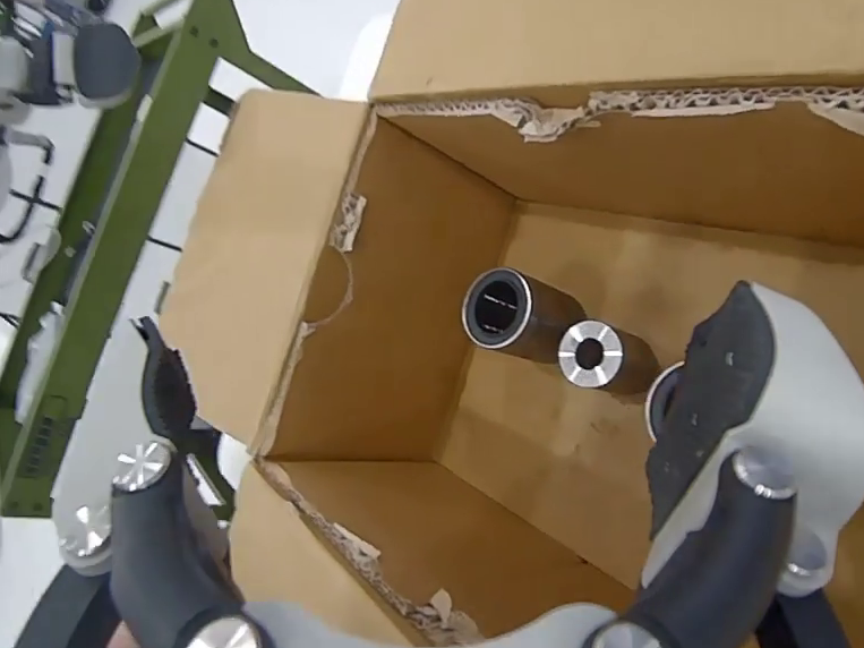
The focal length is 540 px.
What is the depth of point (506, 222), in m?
0.425
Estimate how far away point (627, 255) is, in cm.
35.5
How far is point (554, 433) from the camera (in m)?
0.363
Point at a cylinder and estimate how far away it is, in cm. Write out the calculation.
Position in the image: (529, 317)
Edges: (505, 351), (536, 280)
Size in the image = √((536 - 505)² + (351 - 280)²) = 77 px
True size ≈ 4.6 cm
Depth = focal length · true size / size in the image = 540 · 4.6 / 77 = 32.3 cm
